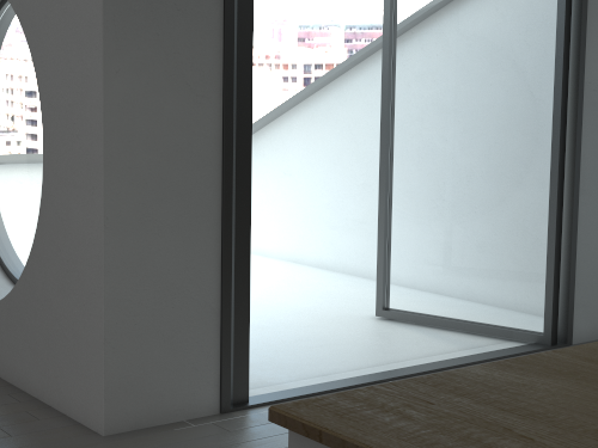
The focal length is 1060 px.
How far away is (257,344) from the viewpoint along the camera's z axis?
5.42 meters

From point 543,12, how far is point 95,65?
23615 millimetres

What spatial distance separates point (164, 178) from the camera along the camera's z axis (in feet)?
13.0

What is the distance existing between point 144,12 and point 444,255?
2322 cm

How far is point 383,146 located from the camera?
599 cm

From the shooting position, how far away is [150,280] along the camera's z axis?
13.0 feet

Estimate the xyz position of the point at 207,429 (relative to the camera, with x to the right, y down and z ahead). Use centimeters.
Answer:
(-35, 78, 403)

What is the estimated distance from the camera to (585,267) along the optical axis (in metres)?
5.60

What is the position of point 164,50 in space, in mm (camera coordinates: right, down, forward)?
(-499, -643, 3900)

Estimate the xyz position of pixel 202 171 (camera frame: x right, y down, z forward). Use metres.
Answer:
(-0.37, -0.20, 4.06)

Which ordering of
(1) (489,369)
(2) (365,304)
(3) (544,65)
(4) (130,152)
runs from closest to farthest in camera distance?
1. (1) (489,369)
2. (4) (130,152)
3. (2) (365,304)
4. (3) (544,65)

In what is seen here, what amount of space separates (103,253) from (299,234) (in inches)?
167

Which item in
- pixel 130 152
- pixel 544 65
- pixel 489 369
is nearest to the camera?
pixel 489 369

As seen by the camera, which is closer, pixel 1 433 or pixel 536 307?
pixel 1 433

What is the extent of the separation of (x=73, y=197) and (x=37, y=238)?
384 millimetres

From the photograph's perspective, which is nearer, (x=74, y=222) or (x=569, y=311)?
(x=74, y=222)

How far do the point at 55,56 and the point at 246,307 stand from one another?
1252mm

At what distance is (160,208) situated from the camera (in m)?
3.96

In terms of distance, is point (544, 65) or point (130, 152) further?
point (544, 65)

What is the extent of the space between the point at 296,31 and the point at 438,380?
1831 cm

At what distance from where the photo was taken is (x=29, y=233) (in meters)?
20.0

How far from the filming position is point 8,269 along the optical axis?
5.19 meters

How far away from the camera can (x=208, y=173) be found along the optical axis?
4.08m
